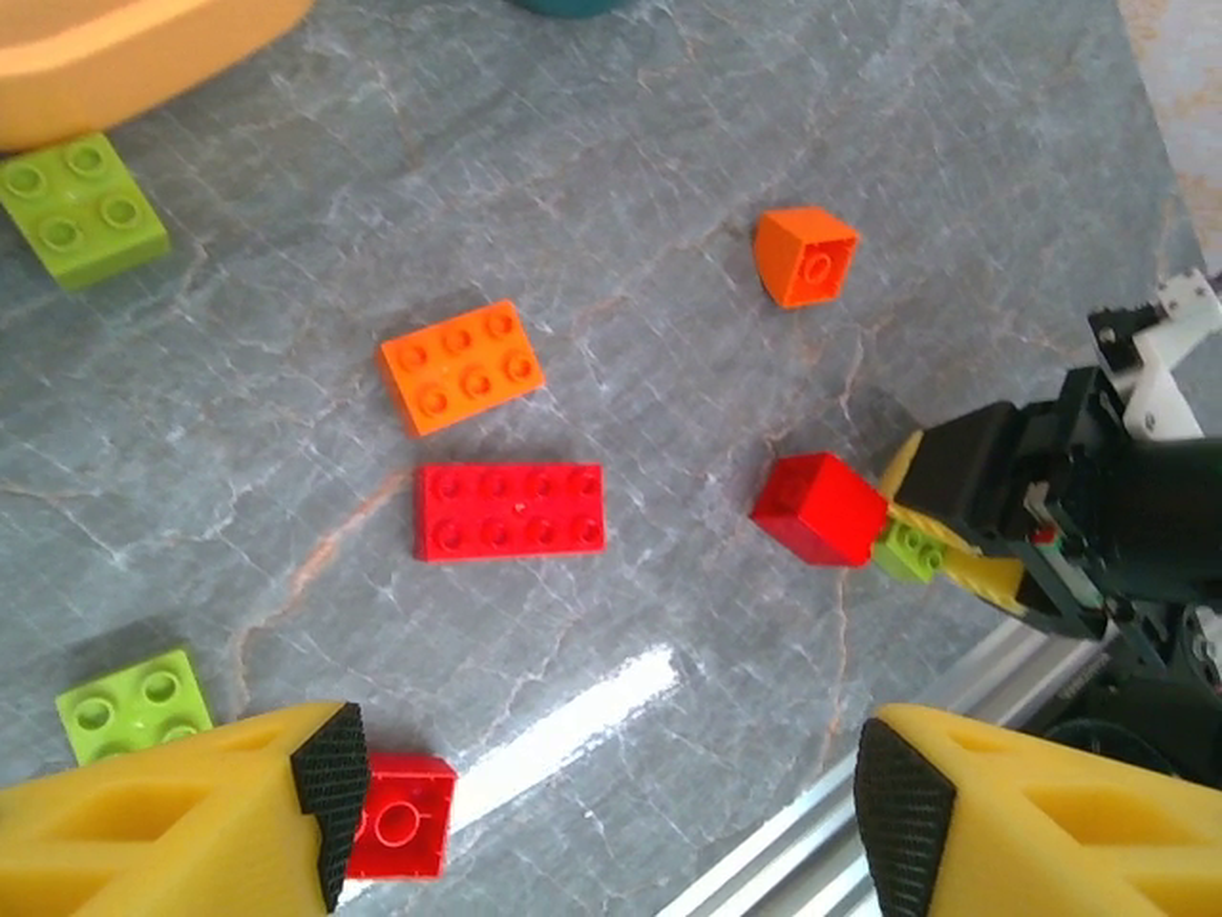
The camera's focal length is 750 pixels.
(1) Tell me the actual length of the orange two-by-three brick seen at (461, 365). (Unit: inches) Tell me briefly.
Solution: I'd say 2.0 inches.
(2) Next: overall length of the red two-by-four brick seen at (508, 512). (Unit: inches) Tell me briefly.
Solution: That's around 2.6 inches.
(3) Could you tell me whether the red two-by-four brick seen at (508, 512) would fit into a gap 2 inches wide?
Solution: yes
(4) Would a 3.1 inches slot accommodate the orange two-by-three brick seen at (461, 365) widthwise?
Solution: yes
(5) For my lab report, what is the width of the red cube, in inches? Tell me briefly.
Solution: roughly 2.0 inches
